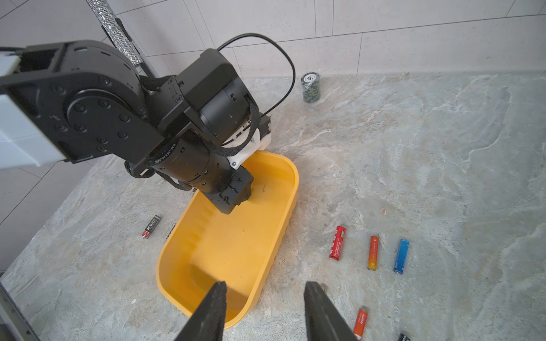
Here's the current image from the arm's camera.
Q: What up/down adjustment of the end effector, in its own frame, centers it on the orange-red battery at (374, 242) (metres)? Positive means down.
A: 0.108
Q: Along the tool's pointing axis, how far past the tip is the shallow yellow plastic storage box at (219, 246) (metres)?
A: 0.198
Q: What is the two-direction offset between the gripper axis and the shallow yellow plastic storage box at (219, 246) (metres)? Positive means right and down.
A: -0.084, 0.167
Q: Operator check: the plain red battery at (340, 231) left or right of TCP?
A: right
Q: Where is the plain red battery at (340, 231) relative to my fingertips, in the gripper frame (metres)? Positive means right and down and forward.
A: 0.113, 0.106, 0.166
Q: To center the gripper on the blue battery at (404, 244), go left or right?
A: right
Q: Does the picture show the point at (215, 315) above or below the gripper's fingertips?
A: Below
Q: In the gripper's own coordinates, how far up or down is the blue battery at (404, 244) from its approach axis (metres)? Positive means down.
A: 0.102
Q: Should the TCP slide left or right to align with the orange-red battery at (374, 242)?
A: right
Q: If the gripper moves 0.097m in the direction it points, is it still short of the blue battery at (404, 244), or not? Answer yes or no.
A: Yes
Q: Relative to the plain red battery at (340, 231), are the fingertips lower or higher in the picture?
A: Lower
